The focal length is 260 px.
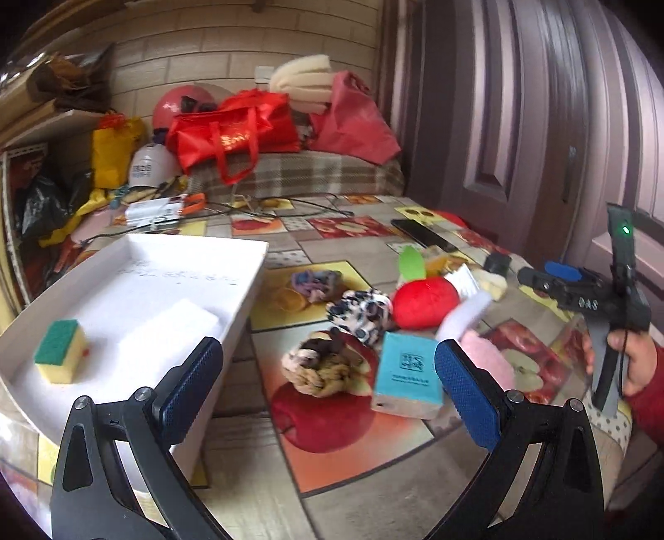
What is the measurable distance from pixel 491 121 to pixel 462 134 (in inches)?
5.96

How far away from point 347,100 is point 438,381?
0.843m

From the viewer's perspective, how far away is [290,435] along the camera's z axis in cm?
14.9

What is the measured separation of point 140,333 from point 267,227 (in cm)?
34.4

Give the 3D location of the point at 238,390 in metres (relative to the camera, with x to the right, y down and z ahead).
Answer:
(-0.070, 0.092, 0.175)

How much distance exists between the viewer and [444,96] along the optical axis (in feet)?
2.509

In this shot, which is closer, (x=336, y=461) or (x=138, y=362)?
(x=336, y=461)

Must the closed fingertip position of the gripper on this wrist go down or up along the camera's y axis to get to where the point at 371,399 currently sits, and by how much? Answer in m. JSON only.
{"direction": "down", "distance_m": 0.065}

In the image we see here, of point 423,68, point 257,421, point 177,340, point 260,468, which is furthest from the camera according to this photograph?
point 423,68

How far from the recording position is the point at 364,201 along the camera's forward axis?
70.8 centimetres

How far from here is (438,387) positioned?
0.157 m

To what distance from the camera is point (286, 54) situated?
0.812 meters

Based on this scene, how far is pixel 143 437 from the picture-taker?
0.044 meters

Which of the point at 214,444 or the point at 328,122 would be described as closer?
the point at 214,444

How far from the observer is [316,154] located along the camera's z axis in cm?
79.2

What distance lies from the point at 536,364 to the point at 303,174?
2.562 ft

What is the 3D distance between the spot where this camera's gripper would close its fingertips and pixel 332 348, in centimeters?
7.8

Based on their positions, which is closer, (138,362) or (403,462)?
(403,462)

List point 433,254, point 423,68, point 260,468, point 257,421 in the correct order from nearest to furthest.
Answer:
point 260,468 < point 257,421 < point 433,254 < point 423,68

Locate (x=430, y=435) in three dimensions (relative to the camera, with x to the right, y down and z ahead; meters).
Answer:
(0.076, 0.121, 0.151)

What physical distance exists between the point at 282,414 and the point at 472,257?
45.5cm

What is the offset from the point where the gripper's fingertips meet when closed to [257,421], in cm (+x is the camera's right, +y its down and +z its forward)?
(-5.1, 7.2, 2.4)

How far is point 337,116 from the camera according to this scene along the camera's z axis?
0.723 metres

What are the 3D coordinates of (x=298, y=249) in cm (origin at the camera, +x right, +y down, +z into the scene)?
(-4.9, -3.5, 41.0)

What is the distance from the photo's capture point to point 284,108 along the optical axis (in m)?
0.689

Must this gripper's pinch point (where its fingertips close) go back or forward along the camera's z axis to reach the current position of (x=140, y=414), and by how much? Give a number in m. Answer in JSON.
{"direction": "back", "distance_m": 0.078}

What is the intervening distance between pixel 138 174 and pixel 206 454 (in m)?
0.890
